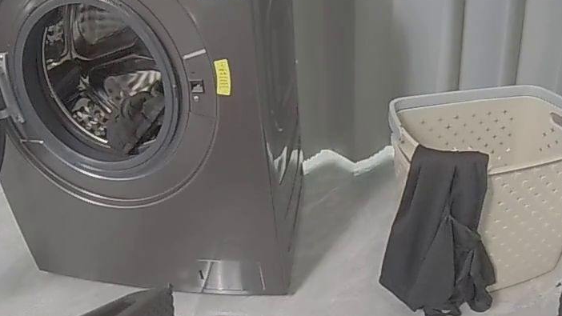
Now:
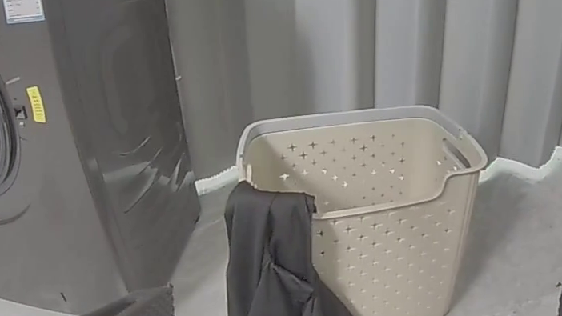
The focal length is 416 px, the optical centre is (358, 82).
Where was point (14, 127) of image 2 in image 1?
[184, 102]
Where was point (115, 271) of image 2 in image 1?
[272, 243]
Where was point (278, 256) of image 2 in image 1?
[454, 209]
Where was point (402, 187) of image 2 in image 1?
[507, 159]
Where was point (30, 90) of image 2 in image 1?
[218, 63]
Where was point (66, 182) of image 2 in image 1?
[239, 154]
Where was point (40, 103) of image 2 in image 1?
[227, 76]
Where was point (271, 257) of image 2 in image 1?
[449, 210]
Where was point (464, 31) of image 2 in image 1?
[543, 23]
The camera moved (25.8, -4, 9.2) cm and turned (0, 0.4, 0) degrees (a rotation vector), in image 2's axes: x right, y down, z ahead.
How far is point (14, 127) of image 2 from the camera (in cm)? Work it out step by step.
Same point in image 1: (184, 102)
Lens distortion: too large to triangulate
Depth ≈ 53.2 cm
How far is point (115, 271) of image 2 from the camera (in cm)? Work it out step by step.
Same point in image 1: (272, 243)
Lens distortion: too large to triangulate
Depth ≈ 62.2 cm
